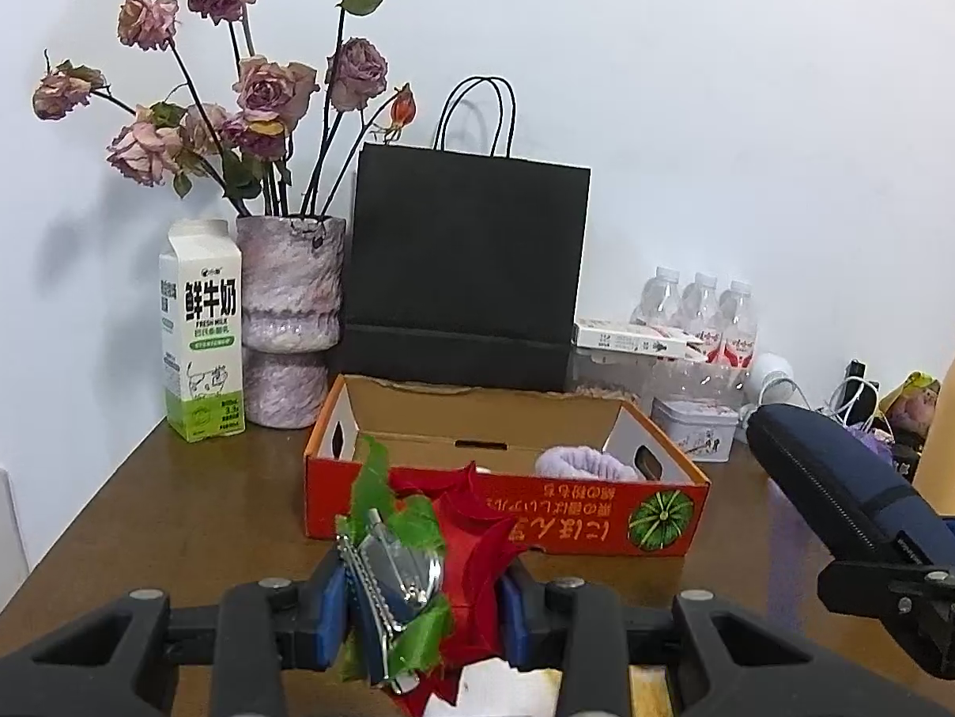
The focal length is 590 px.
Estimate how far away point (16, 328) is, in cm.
71.6
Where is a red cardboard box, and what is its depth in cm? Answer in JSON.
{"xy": [428, 425], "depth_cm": 66.1}
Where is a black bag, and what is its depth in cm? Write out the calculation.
Position in the image: (463, 264)
Opposite edges: (353, 218), (582, 245)
Apparent size = √((582 − 353)² + (245 − 218)²) = 231 px
Physical size ≈ 25.0 cm
Distance = focal length × physical size ÷ apparent size = 590 × 25.0 ÷ 231 = 63.9 cm
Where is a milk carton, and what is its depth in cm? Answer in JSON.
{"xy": [199, 264], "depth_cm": 55.7}
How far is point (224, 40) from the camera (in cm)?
61.6
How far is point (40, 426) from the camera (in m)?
0.768
